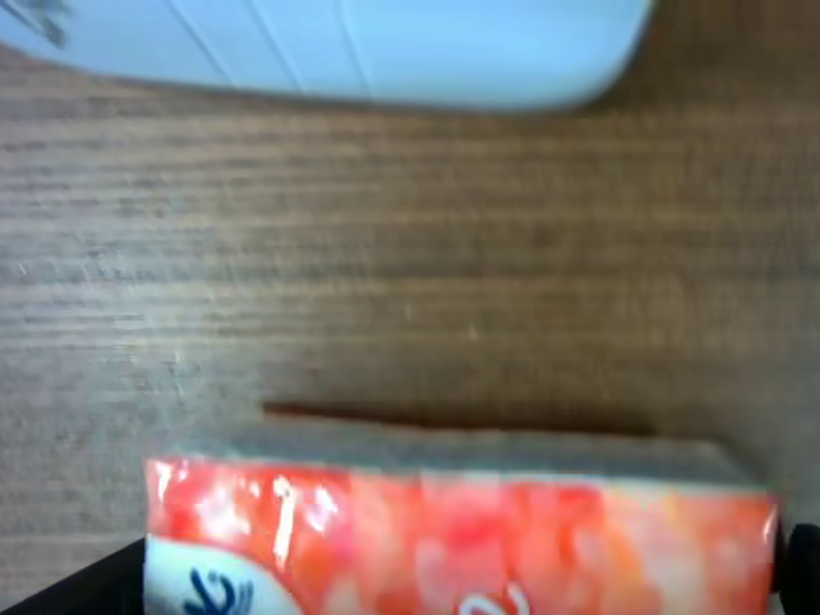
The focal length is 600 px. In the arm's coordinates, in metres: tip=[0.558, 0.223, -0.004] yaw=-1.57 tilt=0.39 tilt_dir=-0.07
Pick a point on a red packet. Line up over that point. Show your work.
Red packet: at (365, 545)
Going straight down, the gripper lands at: (492, 552)
Offset right in the picture ~ -0.016 m
Offset up in the picture ~ 0.010 m
Picture right, in the arm's axes = (cos(yaw), sin(yaw)) = (cos(-1.57), sin(-1.57)) = (0.001, -1.000)
Picture up, in the arm's axes = (-sin(yaw), cos(yaw)) = (1.000, 0.001)
Move = offset right * picture right + offset up * picture up = -0.016 * (0.001, -1.000) + 0.010 * (1.000, 0.001) = (0.010, 0.016) m
Goal = tip + move = (0.558, 0.223) + (0.010, 0.016) = (0.568, 0.239) m
Length of the move = sqrt(0.010**2 + 0.016**2) = 0.019 m
Lined up before the move (within 0.02 m)? 0.019 < 0.02, so yes
